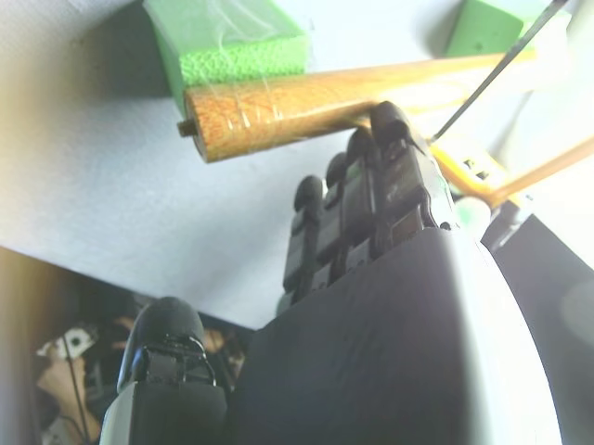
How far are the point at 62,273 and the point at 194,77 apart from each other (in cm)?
24.2

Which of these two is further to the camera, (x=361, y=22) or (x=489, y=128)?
(x=489, y=128)

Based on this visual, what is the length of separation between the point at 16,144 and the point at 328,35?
0.677ft

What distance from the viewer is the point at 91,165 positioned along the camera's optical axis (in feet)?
0.66

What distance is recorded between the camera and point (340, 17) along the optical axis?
0.21 m

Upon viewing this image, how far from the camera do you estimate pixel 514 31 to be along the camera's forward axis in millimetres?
235

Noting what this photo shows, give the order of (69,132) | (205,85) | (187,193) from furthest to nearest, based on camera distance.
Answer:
(187,193)
(69,132)
(205,85)

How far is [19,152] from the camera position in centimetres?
17.4

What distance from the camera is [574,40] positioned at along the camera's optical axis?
0.34 m

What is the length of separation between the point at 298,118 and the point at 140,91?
111 millimetres

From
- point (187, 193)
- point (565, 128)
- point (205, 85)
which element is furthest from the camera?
point (565, 128)

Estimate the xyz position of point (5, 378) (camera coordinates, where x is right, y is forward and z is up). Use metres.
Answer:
(-0.338, 0.318, -0.154)

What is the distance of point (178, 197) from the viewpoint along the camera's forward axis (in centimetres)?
25.4

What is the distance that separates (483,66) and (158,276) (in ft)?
1.11

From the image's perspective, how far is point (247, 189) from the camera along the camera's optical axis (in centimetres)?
28.8

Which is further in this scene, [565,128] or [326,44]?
[565,128]

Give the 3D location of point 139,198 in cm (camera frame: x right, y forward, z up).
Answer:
(-13.9, 23.8, 3.0)

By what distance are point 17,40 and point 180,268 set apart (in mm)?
231

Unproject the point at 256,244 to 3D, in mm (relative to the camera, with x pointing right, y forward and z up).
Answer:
(-73, 366, -9)

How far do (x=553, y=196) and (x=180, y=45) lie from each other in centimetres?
54.8

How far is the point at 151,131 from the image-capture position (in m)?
0.20

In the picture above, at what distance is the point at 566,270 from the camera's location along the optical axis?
509mm

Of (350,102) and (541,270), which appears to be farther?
(541,270)
